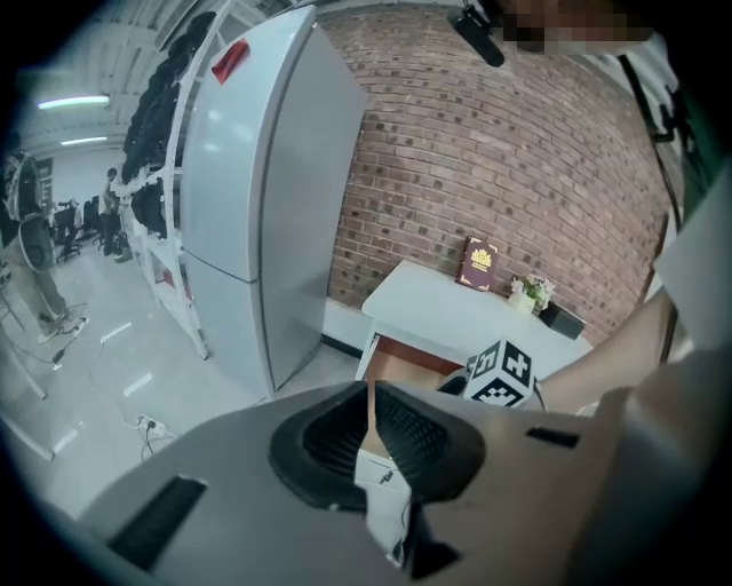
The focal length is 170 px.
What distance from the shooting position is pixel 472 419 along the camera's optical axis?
5.0cm

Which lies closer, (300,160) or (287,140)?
(287,140)

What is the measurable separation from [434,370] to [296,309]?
2.040 feet

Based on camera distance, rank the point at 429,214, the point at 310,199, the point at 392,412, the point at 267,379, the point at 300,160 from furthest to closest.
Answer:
the point at 429,214 → the point at 267,379 → the point at 310,199 → the point at 300,160 → the point at 392,412

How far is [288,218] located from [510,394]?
0.672 m

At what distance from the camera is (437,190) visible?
28.11 inches

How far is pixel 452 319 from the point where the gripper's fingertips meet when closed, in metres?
0.390

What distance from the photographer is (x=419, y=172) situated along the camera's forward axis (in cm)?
70.7

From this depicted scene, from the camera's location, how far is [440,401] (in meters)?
0.068

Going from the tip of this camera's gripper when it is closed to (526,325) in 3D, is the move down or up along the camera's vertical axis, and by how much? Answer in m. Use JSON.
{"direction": "down", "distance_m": 0.071}

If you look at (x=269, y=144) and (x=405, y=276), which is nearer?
(x=269, y=144)

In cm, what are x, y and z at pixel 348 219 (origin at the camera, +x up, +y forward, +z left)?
(40.8, 89.6, 10.7)

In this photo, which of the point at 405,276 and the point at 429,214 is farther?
the point at 429,214

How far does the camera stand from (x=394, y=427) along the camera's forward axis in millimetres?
80

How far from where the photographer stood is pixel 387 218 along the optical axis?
0.835 metres

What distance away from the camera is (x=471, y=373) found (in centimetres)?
22.2

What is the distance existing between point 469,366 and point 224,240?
66.8 cm

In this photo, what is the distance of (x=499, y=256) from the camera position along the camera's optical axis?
2.382 ft

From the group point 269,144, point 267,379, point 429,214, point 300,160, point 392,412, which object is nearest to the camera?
point 392,412

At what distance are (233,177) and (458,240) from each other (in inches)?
35.57

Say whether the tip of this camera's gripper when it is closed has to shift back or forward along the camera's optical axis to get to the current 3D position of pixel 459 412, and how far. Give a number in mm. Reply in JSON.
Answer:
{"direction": "back", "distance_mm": 54}

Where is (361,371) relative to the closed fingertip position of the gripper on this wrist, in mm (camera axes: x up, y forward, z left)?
(-146, 307, 23)

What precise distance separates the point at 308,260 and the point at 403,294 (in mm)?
449

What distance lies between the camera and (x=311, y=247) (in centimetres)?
70.3

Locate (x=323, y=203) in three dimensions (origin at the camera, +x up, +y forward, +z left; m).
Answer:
(0.376, 0.656, 0.185)

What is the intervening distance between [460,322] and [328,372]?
887 millimetres

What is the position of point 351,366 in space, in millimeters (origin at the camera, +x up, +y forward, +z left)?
(-495, 1104, 108)
